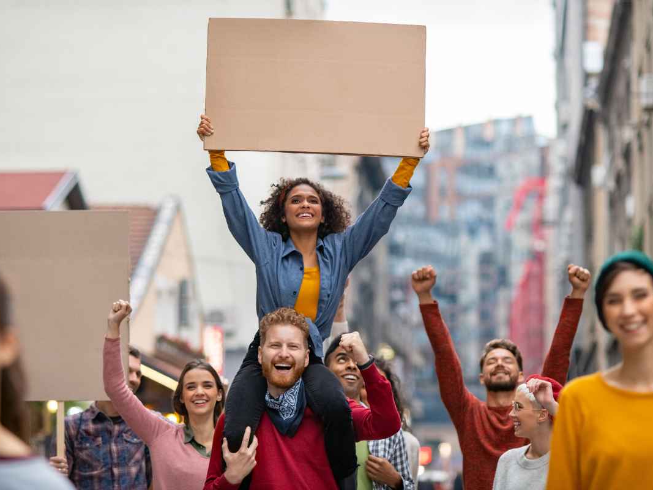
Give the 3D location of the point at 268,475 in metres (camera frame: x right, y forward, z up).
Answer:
(-0.26, 10.54, -1.04)

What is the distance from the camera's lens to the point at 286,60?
41.0 feet

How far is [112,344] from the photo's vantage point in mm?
11873

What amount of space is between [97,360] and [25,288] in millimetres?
634

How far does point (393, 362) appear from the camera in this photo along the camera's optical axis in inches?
682

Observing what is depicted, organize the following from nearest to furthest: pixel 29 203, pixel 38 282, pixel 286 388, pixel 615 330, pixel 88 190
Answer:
1. pixel 615 330
2. pixel 286 388
3. pixel 38 282
4. pixel 29 203
5. pixel 88 190

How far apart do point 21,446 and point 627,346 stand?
3053mm

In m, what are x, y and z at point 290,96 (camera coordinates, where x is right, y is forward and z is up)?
(-0.19, 12.42, 0.79)

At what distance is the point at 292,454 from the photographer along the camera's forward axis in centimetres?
1068

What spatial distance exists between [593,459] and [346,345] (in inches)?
95.7

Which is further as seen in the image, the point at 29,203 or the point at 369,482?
the point at 29,203

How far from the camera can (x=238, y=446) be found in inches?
413

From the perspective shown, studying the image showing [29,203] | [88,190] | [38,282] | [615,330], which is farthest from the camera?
[88,190]

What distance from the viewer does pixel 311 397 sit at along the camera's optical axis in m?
10.7

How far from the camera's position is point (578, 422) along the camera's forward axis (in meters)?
8.25

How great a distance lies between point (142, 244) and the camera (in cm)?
5455

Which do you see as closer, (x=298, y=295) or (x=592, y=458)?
(x=592, y=458)

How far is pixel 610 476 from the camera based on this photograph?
8.05 m

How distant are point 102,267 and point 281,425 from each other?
3.01 m

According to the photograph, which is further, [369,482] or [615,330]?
[369,482]

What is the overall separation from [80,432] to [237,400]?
131 inches

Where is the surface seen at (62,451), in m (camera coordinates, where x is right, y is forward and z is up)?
(-1.47, 12.98, -1.15)

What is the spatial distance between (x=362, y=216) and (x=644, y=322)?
4247mm
